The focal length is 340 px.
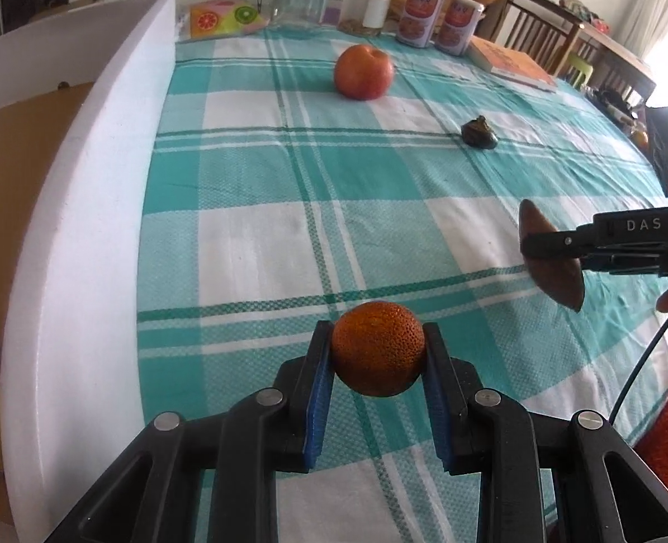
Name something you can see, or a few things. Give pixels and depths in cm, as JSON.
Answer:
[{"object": "dark shrivelled fruit", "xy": [478, 133], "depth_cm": 32.3}, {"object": "white foam box", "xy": [89, 186], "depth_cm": 11.6}, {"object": "checked tablecloth", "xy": [295, 208], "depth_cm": 24.4}, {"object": "book", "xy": [513, 66], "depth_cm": 53.4}, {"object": "red apple", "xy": [364, 71], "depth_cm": 32.1}, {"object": "fruit-print box", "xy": [223, 17], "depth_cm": 39.0}]

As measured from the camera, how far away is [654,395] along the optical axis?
194mm

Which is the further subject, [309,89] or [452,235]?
[309,89]

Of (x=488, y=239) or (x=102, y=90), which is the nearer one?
(x=102, y=90)

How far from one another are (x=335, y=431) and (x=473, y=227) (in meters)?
0.193

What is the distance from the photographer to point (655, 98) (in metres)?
1.688

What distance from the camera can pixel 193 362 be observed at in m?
0.172

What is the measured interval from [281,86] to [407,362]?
1.139 ft

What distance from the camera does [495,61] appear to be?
51.6 cm

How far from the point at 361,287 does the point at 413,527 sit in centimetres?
14.8

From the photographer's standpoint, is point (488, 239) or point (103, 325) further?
point (488, 239)

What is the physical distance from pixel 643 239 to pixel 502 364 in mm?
118

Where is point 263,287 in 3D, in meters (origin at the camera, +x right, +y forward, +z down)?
(-0.043, 0.206, 0.010)

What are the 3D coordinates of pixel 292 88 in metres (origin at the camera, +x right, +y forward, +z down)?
(-0.052, 0.347, -0.203)

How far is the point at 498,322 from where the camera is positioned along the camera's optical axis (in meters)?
0.216

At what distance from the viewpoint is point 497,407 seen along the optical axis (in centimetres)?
7.0

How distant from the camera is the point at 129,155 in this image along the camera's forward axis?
0.597 ft

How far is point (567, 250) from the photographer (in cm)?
18.3
